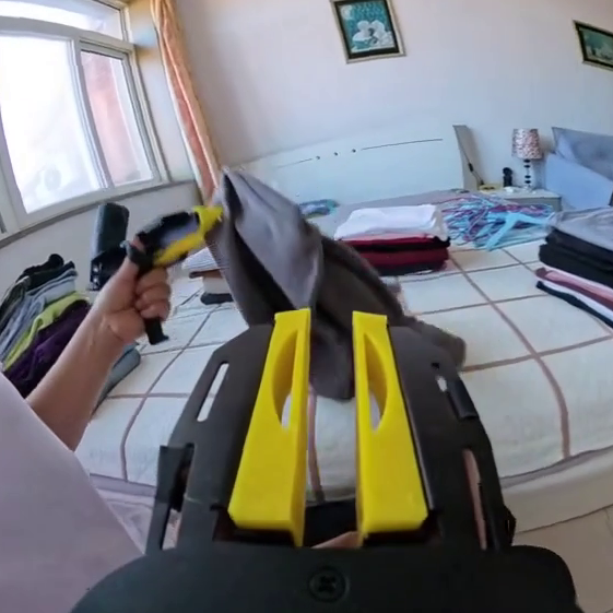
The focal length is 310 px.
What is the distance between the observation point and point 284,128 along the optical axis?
7.252 ft

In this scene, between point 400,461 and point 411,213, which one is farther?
point 411,213

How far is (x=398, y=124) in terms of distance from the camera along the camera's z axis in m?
2.064

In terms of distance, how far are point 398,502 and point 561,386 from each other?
0.441m

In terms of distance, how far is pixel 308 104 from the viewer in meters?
2.110

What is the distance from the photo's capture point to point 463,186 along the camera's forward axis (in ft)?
6.876

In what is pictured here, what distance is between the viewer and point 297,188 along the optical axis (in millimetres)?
2362

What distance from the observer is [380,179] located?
2.221 m

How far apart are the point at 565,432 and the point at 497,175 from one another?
2.444 meters

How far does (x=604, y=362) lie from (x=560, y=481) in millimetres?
200

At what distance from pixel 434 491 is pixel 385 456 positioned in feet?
0.047

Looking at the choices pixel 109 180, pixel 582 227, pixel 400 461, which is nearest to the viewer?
pixel 400 461

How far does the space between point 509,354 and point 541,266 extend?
43.2 centimetres

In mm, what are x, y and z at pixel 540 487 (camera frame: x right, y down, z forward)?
(335, 248, 304)

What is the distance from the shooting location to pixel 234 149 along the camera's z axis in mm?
2311

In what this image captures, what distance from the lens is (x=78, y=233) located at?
114.8cm

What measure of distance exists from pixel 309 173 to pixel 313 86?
68.6cm

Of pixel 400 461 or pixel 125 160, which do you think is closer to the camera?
pixel 400 461

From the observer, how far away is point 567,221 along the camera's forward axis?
18.58 inches

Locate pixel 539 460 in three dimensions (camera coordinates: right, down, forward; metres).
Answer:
(0.316, 0.198, 0.302)

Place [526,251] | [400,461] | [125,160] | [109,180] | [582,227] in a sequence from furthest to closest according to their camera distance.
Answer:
[125,160] > [109,180] > [526,251] > [582,227] > [400,461]

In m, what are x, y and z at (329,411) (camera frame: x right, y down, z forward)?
(0.031, 0.145, 0.411)

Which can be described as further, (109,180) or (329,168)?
(329,168)
